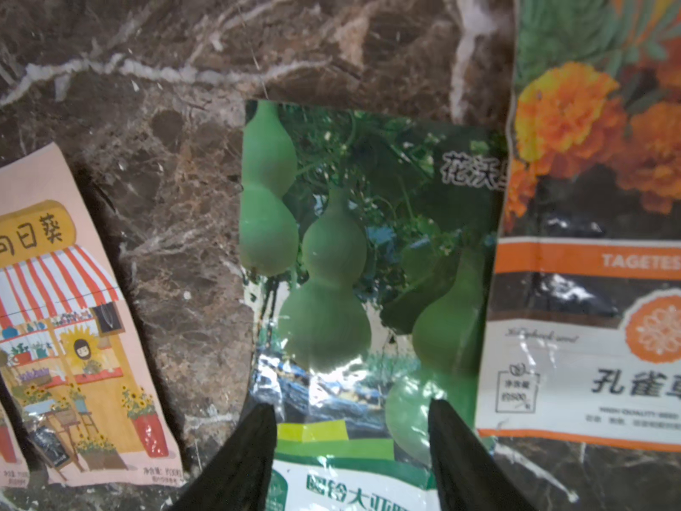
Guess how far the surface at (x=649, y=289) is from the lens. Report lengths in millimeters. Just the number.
87

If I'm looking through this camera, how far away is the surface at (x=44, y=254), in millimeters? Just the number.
152

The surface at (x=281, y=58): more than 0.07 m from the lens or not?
yep

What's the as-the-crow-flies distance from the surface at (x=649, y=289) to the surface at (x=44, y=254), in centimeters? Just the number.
25.8

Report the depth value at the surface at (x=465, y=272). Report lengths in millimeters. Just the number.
100

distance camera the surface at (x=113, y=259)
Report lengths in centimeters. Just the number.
14.7

